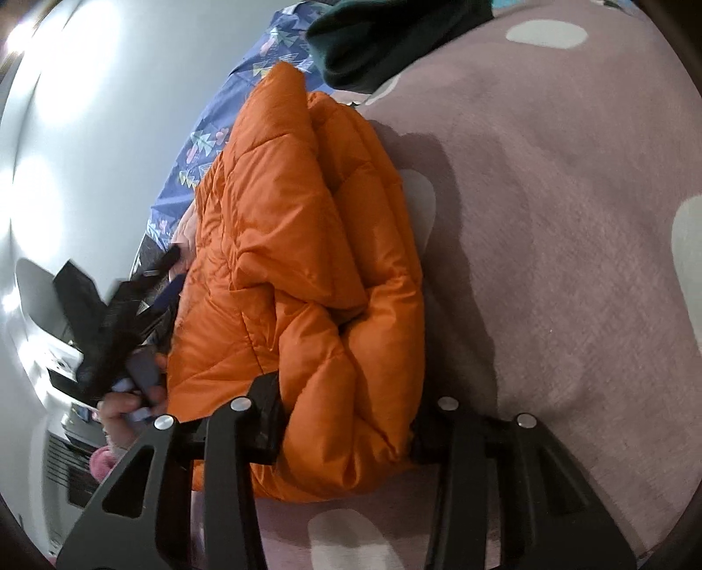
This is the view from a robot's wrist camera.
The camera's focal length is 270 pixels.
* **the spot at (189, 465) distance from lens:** 6cm
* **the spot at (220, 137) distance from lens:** 95cm
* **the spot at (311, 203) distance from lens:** 9cm
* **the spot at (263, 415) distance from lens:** 8cm
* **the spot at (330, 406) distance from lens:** 7cm
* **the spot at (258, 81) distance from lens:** 84cm
